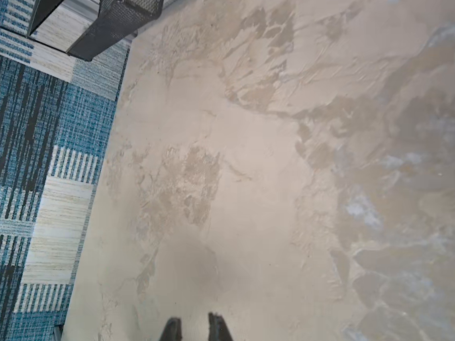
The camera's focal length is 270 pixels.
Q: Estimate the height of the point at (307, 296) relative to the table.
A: About 0.0 cm.
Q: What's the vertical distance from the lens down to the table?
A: About 18.2 cm.
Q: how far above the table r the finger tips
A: About 11.9 cm.
